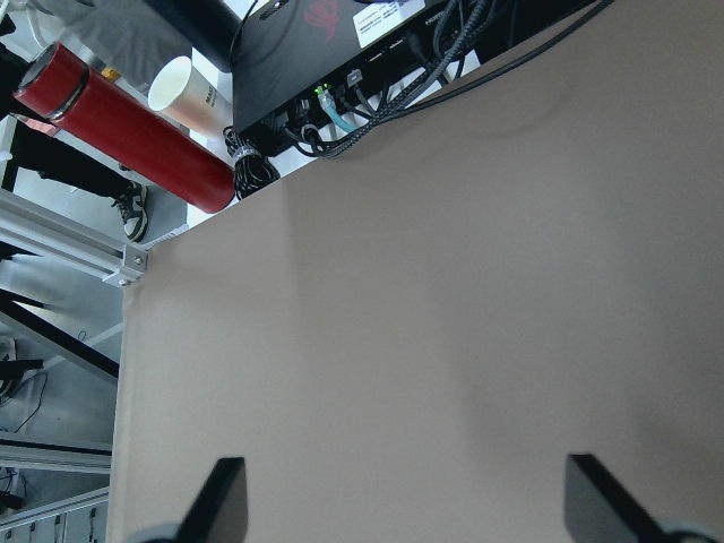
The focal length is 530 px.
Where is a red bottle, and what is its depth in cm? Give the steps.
Pixel: (119, 129)
Opposite edges: (112, 157), (147, 109)
Size in pixels = sqrt((147 - 112)^2 + (157 - 109)^2) = 59 px
True size: about 5.8 cm
Depth = focal length * true size / size in pixels = 530 * 5.8 / 59 = 52.1 cm
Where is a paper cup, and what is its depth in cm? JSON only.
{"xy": [187, 92], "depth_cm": 58.1}
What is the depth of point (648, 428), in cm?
25.2
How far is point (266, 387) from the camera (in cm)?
39.0
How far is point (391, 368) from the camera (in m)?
0.339
